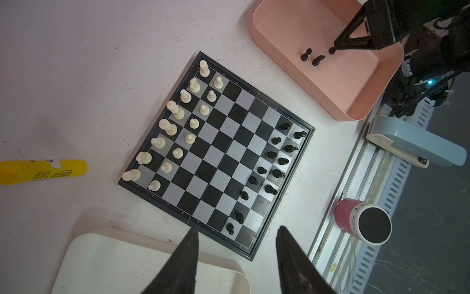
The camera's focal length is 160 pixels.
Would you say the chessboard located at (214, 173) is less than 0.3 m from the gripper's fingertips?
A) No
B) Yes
B
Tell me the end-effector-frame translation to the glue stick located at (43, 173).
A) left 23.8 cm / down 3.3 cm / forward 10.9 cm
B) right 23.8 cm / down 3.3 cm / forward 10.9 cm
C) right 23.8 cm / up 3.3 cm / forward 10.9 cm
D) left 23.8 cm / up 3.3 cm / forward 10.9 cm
A
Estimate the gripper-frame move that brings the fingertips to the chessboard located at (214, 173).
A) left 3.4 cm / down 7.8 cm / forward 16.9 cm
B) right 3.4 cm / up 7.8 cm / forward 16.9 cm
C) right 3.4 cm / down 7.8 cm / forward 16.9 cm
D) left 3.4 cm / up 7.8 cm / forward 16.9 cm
A
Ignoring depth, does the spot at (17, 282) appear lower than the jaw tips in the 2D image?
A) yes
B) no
A
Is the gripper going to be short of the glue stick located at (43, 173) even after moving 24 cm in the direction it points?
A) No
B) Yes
A
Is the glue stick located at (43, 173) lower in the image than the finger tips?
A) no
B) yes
A
